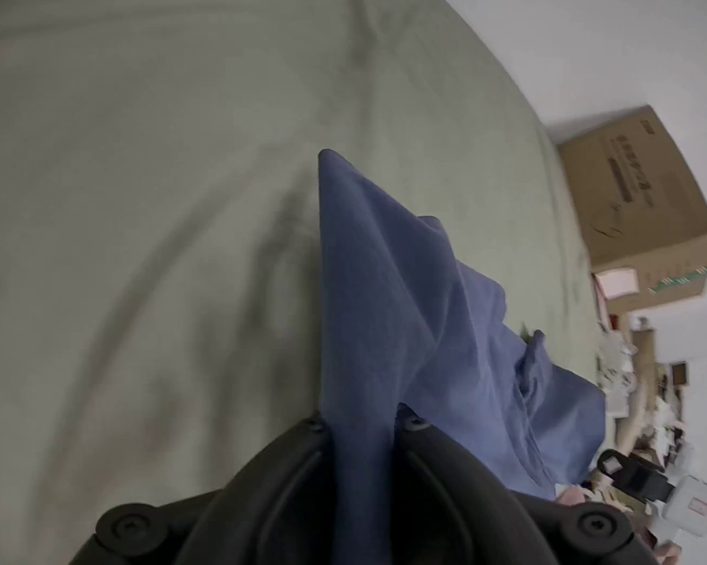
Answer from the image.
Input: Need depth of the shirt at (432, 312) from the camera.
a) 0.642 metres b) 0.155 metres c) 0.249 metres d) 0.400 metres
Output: b)
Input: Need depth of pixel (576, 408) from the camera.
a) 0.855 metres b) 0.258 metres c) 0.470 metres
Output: b)
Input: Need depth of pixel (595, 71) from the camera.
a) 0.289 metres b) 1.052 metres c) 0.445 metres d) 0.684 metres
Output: d)
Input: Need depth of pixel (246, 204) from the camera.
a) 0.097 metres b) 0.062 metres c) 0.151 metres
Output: c)
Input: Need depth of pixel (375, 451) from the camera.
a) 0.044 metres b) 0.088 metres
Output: b)
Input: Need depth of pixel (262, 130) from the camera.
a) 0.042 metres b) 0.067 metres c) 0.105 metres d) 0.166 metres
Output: d)
